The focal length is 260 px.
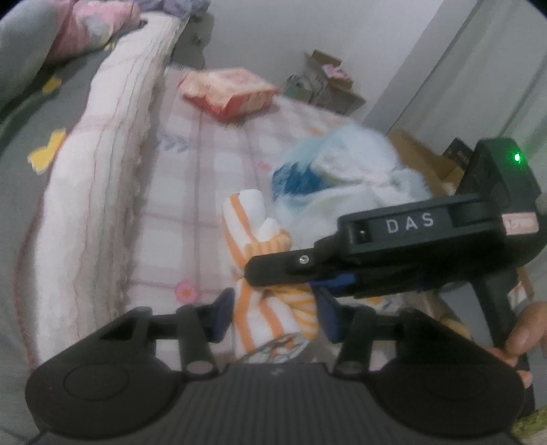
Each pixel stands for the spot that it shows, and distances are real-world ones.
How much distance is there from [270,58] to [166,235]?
187.5 cm

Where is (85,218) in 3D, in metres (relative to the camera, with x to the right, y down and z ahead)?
(-0.133, -0.010, 0.139)

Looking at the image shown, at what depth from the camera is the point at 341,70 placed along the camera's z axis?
1621mm

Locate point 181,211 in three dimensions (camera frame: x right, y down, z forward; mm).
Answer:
(-97, -22, 243)

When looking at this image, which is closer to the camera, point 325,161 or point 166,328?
point 166,328

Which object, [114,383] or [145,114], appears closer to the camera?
[114,383]

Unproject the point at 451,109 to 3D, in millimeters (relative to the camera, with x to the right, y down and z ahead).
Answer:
(1108, -790, 1217)

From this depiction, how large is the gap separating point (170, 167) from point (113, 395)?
27.1 cm

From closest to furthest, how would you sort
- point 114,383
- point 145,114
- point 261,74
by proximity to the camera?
point 114,383 < point 145,114 < point 261,74

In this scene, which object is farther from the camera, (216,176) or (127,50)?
(127,50)

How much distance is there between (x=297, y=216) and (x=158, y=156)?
0.18 m

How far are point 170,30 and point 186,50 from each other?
1.09 metres

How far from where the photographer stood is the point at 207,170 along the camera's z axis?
0.973 ft

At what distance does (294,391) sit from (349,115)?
1937mm

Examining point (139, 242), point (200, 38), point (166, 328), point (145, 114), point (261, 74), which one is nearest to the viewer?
point (166, 328)

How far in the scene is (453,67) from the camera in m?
1.13

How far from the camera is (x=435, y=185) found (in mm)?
315

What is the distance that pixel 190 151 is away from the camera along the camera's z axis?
30.6cm

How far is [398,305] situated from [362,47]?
1956 millimetres

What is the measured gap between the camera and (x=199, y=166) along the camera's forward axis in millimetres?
297

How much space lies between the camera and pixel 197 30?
4.146ft

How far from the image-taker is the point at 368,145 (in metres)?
0.30

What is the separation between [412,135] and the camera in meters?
1.51
